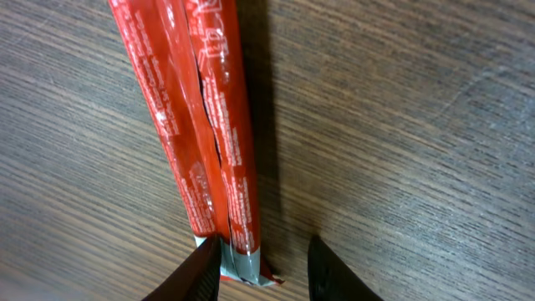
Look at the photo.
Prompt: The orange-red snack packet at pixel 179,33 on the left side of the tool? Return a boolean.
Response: True

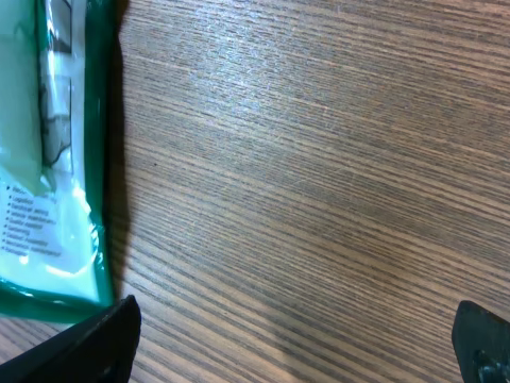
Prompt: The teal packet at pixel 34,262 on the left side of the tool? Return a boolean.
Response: True

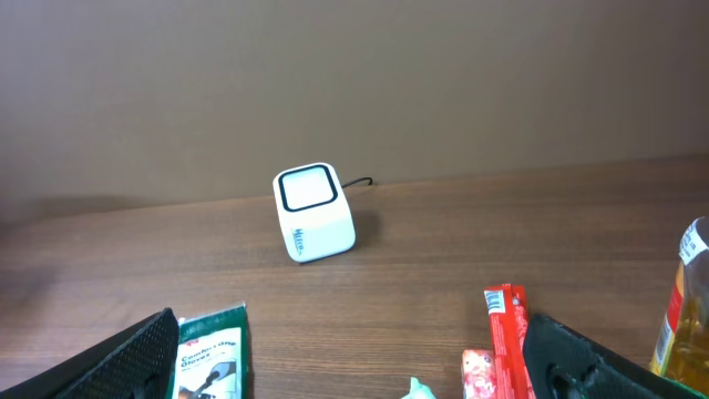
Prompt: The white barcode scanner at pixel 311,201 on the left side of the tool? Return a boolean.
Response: True

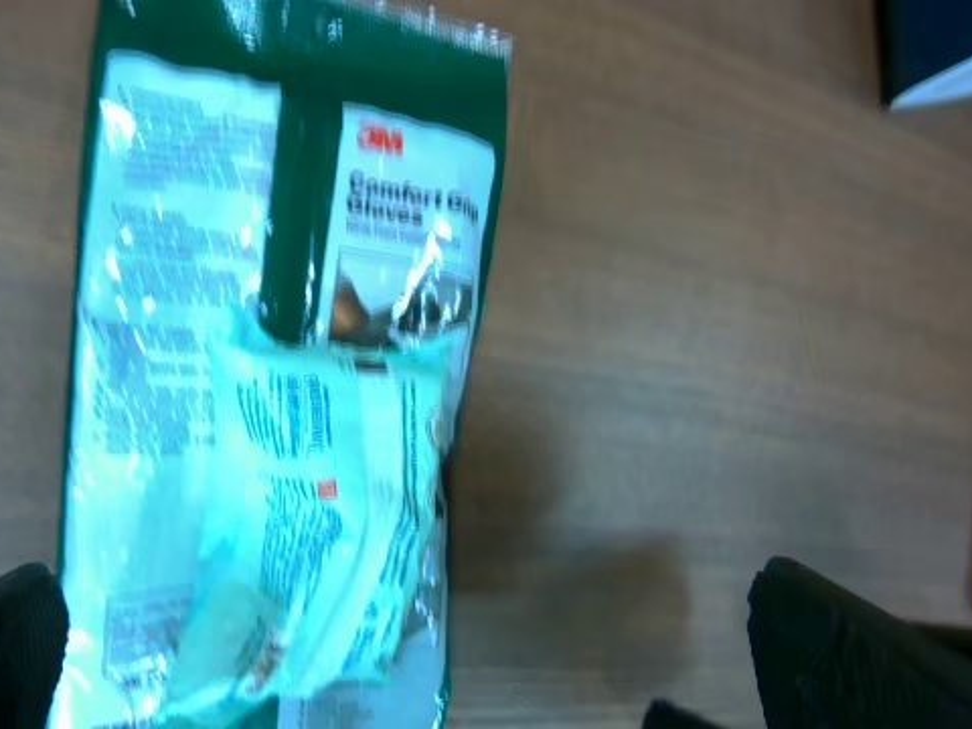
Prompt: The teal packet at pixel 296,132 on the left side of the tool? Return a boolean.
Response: True

